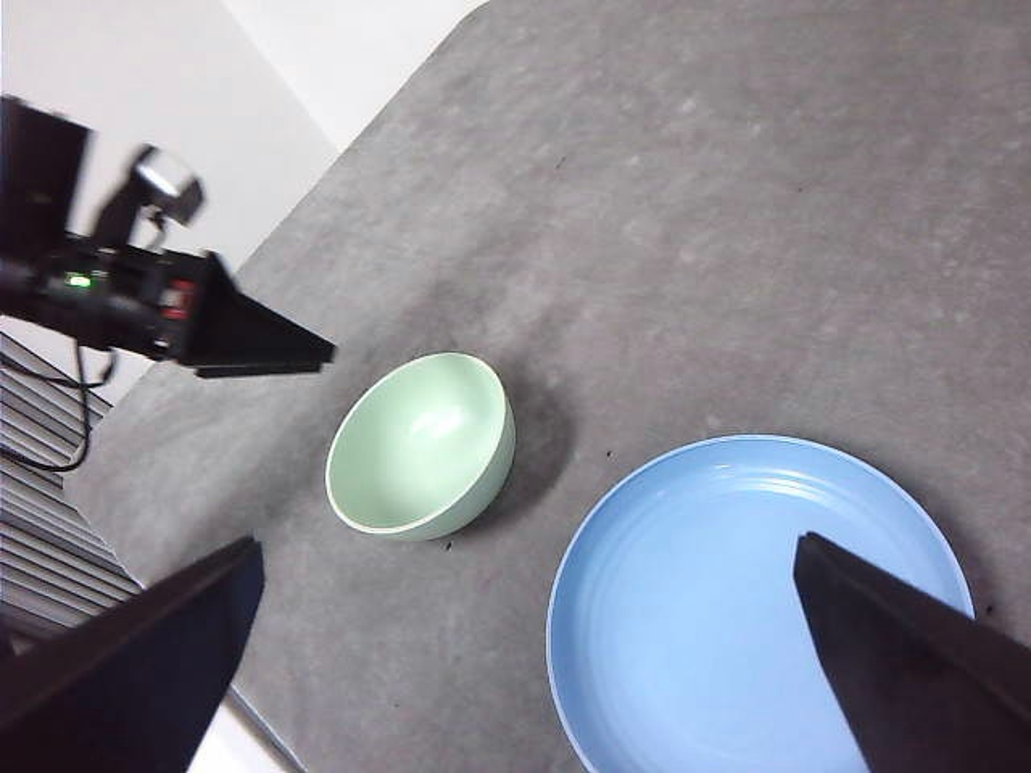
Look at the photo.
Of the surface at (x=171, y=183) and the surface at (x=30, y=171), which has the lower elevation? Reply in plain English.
The surface at (x=171, y=183) is lower.

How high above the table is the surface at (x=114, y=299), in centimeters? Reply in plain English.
It's 22.7cm up.

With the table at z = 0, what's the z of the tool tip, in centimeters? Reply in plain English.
I'd estimate 27.4cm.

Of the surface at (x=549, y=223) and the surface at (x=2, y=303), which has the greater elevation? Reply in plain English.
It's the surface at (x=2, y=303).

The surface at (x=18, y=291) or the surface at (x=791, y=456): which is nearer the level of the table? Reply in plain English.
The surface at (x=791, y=456) is lower.

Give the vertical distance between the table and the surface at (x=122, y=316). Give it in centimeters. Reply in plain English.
Its height is 21.9cm.

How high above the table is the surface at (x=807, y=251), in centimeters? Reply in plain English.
Its height is 0.0cm.

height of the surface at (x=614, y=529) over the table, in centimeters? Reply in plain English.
It's 1.5cm up.

